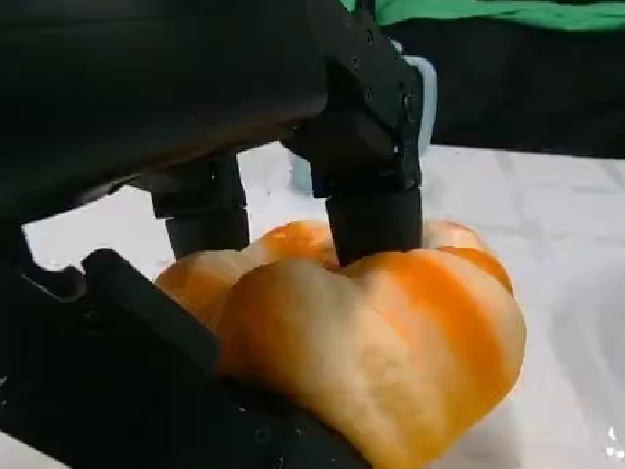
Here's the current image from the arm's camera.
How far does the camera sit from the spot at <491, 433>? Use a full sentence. The spot at <491, 433> appears at a camera distance of 18.5 cm.
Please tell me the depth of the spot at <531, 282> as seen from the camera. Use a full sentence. In this image, the depth of the spot at <531, 282> is roughly 28.2 cm.
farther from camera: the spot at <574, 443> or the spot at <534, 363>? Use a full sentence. Between the spot at <574, 443> and the spot at <534, 363>, the more distant from the lens is the spot at <534, 363>.
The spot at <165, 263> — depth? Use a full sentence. From where the picture was taken, the spot at <165, 263> is about 29.5 cm away.
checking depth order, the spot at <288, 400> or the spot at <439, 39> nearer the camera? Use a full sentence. Between the spot at <288, 400> and the spot at <439, 39>, the one that comes first in depth is the spot at <288, 400>.
